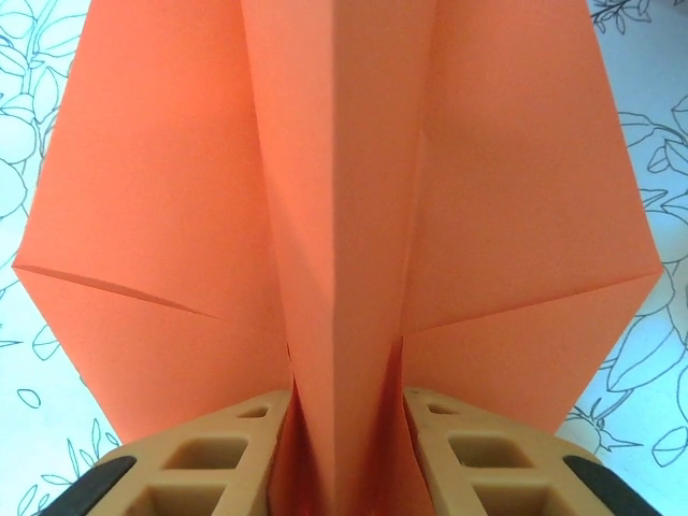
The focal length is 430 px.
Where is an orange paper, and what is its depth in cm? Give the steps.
Pixel: (238, 183)
Endpoints: (17, 257), (657, 257)
Span in pixels = 657 - 17 = 640 px
Actual span: about 12.7 cm
Depth = focal length * actual span / span in pixels = 430 * 12.7 / 640 = 8.5 cm
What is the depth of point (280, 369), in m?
0.085
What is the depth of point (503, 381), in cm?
8.6
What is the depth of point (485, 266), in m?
0.084
